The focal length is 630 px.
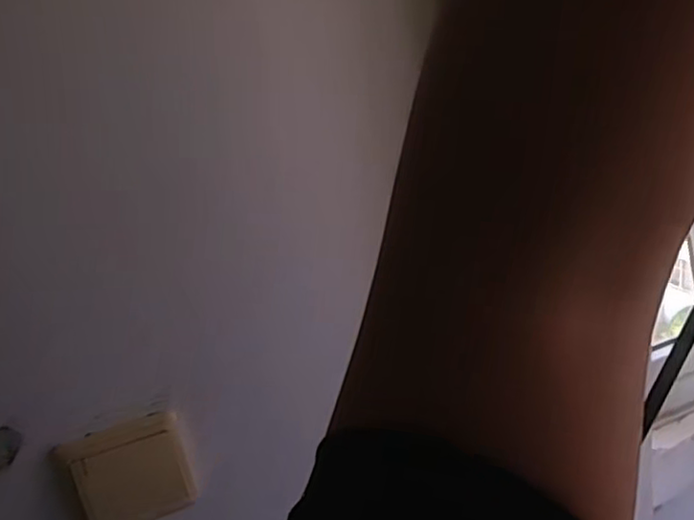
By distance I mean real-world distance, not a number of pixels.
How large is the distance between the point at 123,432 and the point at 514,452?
386 millimetres

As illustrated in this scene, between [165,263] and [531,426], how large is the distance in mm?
431

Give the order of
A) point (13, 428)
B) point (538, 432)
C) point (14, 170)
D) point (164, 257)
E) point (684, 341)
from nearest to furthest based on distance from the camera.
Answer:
point (538, 432), point (684, 341), point (14, 170), point (13, 428), point (164, 257)

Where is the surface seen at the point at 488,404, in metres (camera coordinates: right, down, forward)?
(0.032, 0.033, 0.142)

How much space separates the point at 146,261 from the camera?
0.510m

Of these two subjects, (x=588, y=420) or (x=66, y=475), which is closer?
(x=588, y=420)

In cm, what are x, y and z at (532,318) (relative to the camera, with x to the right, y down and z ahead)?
(4.3, 1.4, 14.5)

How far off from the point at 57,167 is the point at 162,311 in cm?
15.6

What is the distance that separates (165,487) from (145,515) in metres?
0.025

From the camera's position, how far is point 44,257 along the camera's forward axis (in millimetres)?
438

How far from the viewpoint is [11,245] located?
409 millimetres

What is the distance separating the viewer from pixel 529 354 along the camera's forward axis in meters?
0.144

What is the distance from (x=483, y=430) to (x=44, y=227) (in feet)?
1.234

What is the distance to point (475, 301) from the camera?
0.481 ft

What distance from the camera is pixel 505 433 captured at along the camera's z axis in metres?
0.141

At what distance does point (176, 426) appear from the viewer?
0.466 meters

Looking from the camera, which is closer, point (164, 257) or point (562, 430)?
point (562, 430)

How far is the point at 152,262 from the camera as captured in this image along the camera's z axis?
515 millimetres

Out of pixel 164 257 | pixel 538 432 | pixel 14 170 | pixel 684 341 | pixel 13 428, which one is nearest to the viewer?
pixel 538 432

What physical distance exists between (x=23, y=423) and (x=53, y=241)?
130 mm

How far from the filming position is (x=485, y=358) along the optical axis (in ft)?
0.473

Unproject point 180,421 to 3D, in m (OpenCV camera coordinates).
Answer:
(-0.123, 0.119, 0.468)
